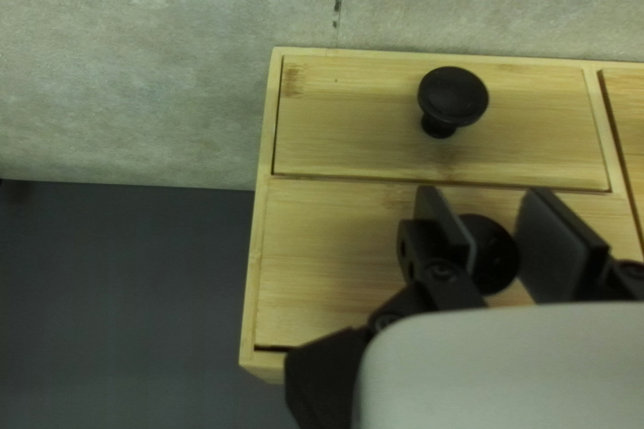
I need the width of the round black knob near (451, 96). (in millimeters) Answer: ~28 millimeters
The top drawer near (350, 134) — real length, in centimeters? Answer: ~15.3 centimeters
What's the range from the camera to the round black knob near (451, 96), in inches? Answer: ~7.6 inches
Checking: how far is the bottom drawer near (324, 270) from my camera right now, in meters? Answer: ~0.182 meters
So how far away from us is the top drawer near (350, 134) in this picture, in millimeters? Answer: ~208 millimeters
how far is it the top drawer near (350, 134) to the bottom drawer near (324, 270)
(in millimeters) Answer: ~66 millimeters
